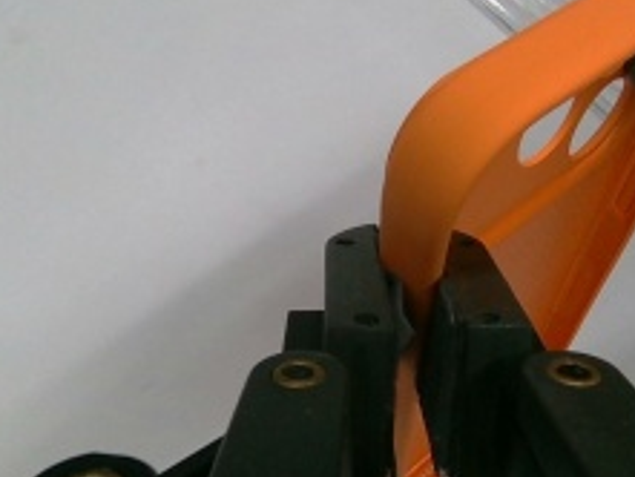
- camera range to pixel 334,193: 255 mm
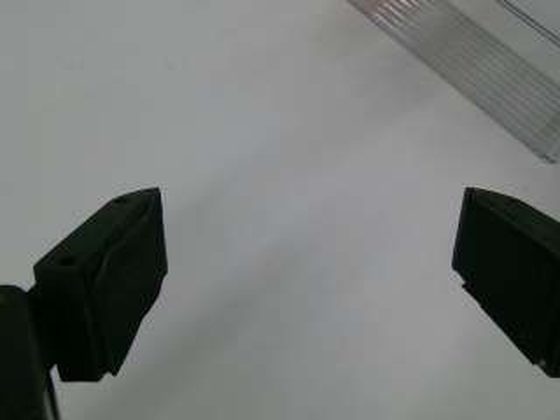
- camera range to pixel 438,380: 206 mm
